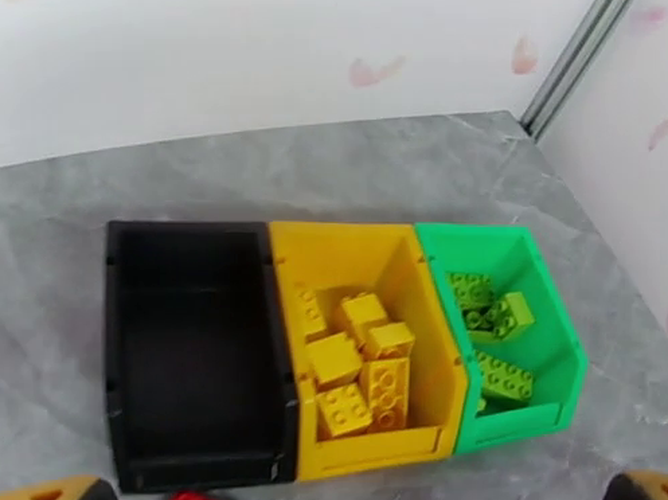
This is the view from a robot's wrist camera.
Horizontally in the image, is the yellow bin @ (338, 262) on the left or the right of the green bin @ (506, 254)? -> Left.
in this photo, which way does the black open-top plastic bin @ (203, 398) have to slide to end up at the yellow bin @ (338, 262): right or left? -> Right.
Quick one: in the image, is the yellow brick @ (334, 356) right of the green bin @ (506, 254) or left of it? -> Left.
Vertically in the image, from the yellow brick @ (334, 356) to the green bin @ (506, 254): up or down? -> Up.
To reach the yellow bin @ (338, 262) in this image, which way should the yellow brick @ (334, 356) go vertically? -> Up.
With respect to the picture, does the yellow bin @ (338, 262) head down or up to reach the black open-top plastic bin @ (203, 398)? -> Down.
